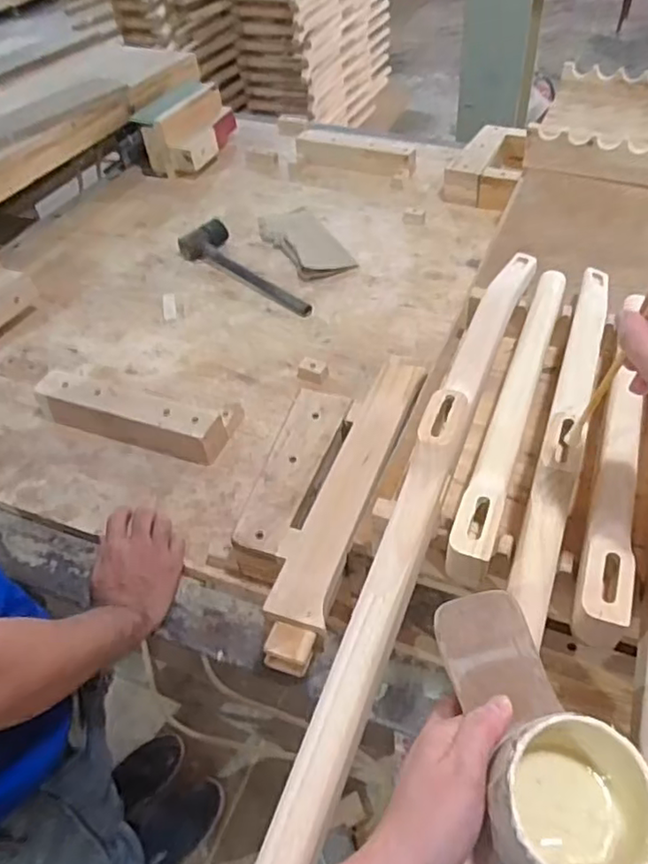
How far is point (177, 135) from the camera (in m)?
1.399
